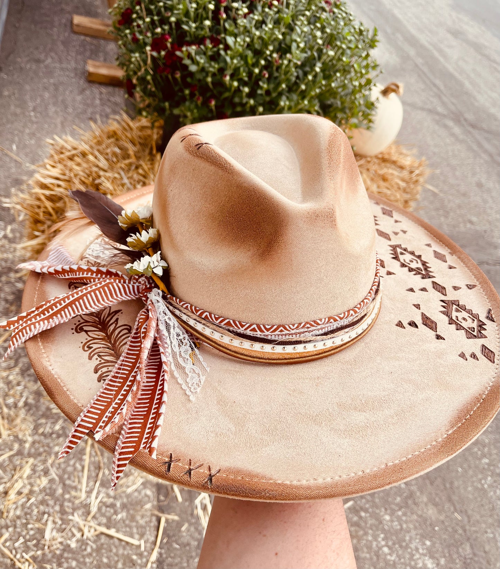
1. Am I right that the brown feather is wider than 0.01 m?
Yes.
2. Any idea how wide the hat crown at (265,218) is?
My estimate is 0.176 m.
